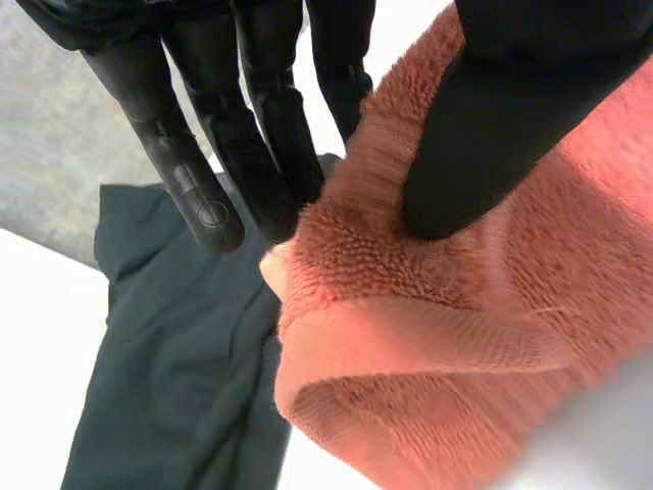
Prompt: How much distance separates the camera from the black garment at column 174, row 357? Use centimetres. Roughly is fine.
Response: 28 centimetres.

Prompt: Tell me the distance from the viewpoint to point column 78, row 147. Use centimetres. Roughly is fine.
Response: 63 centimetres.

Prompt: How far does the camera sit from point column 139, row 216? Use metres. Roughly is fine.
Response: 0.47 metres.

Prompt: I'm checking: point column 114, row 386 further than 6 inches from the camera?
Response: Yes.

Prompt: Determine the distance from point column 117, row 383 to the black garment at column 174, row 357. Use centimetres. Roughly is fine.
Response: 4 centimetres.

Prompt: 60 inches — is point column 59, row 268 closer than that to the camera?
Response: Yes.

